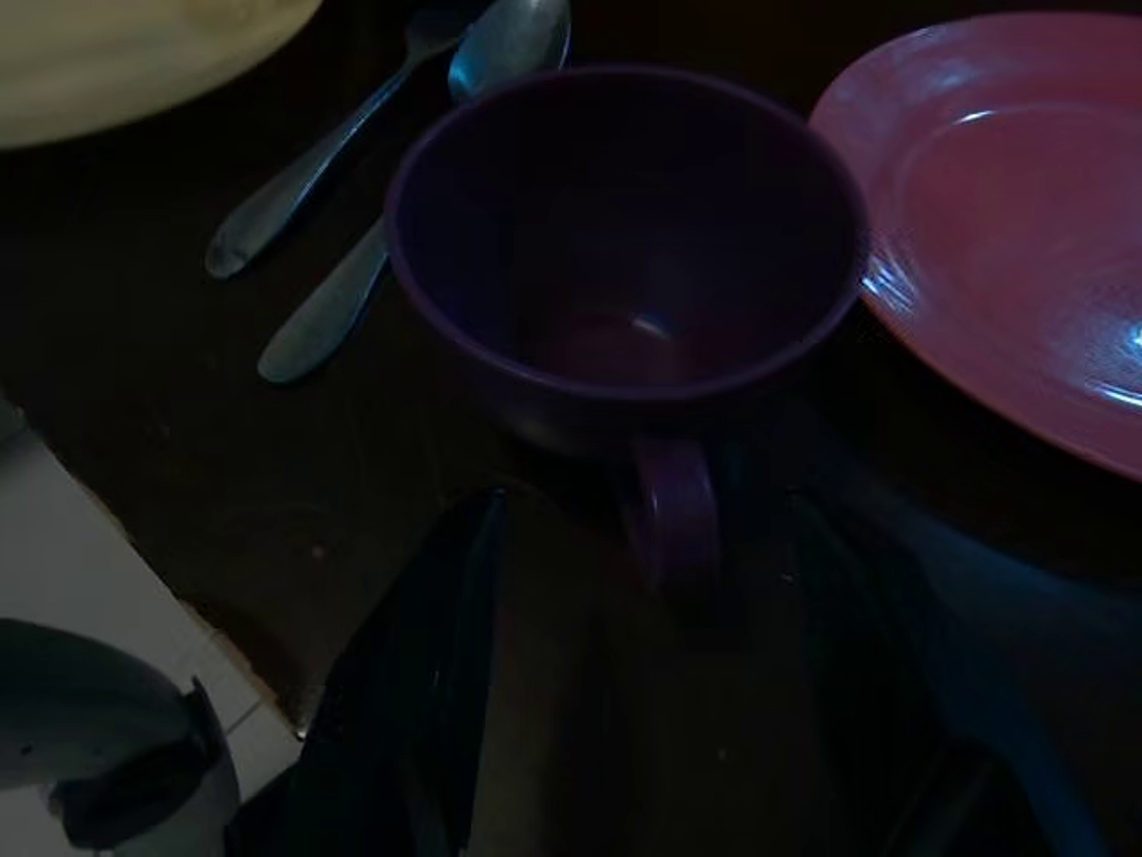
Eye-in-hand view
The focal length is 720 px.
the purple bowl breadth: 9cm
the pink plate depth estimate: 25cm
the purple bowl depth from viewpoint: 20cm
